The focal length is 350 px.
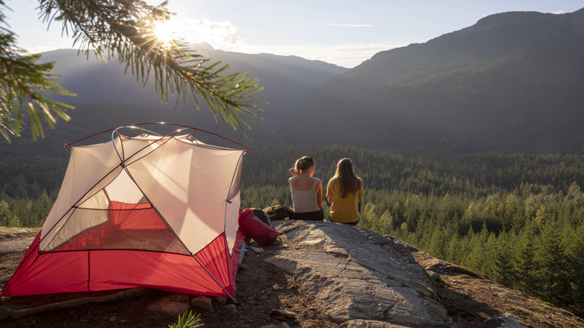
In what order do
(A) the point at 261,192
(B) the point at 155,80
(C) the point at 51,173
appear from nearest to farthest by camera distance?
(B) the point at 155,80 < (A) the point at 261,192 < (C) the point at 51,173

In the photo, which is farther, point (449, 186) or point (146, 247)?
point (449, 186)

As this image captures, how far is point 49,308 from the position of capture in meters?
4.07

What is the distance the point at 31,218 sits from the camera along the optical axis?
106 ft

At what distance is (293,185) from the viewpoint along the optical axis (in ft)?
26.7

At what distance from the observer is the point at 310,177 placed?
26.2ft

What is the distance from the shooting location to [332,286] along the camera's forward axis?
497 centimetres

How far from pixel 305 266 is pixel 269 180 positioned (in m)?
67.5

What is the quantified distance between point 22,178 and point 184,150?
73.6 m

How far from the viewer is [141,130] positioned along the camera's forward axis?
7082 millimetres

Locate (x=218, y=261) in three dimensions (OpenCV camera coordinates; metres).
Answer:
(-1.05, 1.39, 5.00)

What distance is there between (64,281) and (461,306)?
19.7ft

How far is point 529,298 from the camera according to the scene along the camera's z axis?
644 centimetres

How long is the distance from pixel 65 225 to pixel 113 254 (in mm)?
724

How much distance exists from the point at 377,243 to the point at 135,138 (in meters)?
4.97

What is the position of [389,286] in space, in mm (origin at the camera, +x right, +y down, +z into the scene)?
(1440, 1804, 5168)

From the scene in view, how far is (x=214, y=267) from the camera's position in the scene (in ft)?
15.9

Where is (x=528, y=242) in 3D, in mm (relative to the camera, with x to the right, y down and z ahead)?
(12734, 4204, 18844)

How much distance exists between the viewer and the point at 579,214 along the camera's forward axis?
1489 inches

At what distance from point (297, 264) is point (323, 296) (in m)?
0.96

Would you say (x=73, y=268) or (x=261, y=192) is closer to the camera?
(x=73, y=268)

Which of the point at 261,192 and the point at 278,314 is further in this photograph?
the point at 261,192

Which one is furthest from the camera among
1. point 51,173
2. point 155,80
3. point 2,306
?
point 51,173
